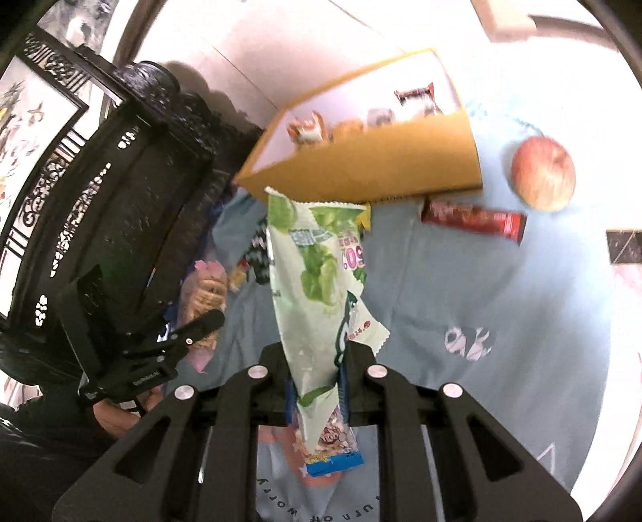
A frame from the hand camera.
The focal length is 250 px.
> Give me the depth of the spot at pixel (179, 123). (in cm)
46 cm
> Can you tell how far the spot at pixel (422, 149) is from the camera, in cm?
21 cm
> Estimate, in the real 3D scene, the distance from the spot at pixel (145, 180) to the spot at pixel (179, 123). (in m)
0.16 m
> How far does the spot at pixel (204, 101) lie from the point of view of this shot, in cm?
41 cm
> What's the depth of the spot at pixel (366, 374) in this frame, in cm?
8 cm
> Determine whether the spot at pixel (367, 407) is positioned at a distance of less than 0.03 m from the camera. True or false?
false
